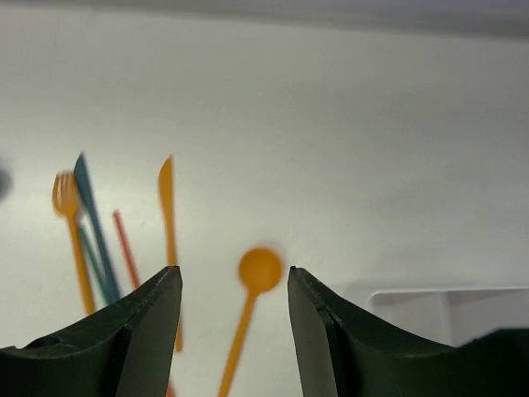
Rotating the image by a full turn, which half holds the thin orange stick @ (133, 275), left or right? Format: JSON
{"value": "left"}

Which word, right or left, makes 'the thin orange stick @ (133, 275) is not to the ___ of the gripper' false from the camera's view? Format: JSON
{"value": "left"}

